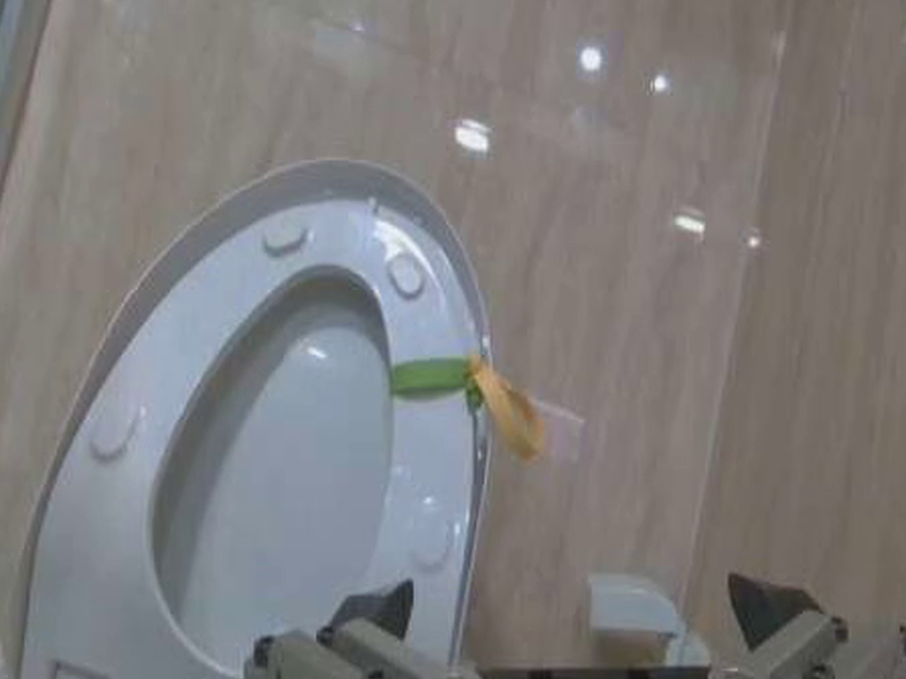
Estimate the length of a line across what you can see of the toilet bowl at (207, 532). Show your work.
Actual size ≈ 37.4 cm
Endpoints: (46, 488), (464, 603)
Size in pixels = √((464 − 46)² + (603 − 488)²) = 434 px
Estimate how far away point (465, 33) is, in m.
0.976
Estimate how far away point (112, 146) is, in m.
0.951
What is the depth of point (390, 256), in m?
0.676
